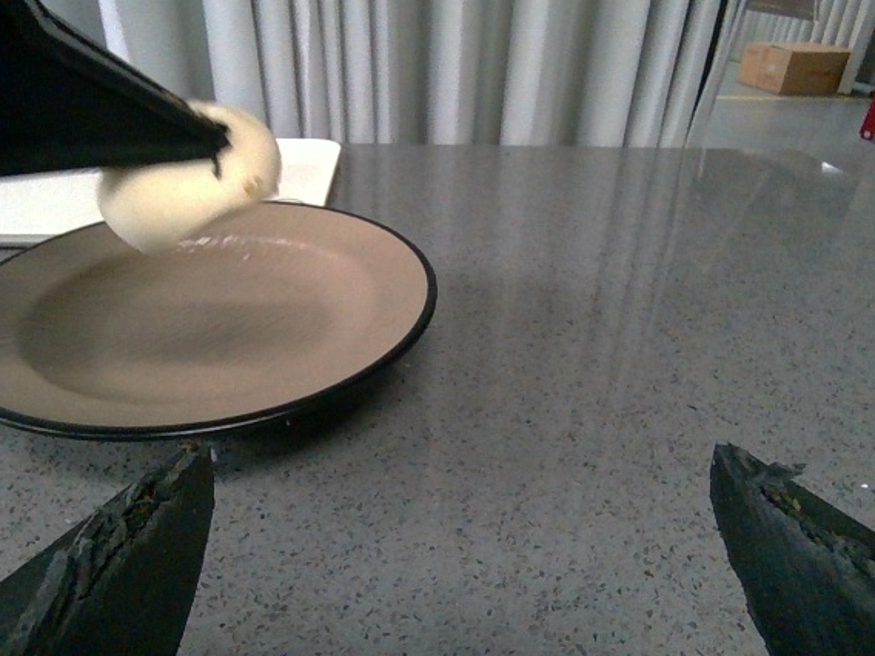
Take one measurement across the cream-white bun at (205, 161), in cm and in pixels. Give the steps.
Physical size ~ 6.3 cm
Endpoints: (103, 217), (267, 128)
Size in pixels = sqrt((267 - 103)**2 + (217 - 128)**2) = 187 px
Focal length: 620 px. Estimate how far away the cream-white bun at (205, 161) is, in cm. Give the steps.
Distance from the camera = focal length * physical size / size in pixels = 620 * 6.3 / 187 = 20.9 cm
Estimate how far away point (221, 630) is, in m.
0.194
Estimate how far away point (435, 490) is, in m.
0.247
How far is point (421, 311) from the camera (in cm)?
27.3
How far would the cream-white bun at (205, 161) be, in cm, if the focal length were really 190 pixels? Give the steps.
Distance from the camera = focal length * physical size / size in pixels = 190 * 6.3 / 187 = 6.4 cm
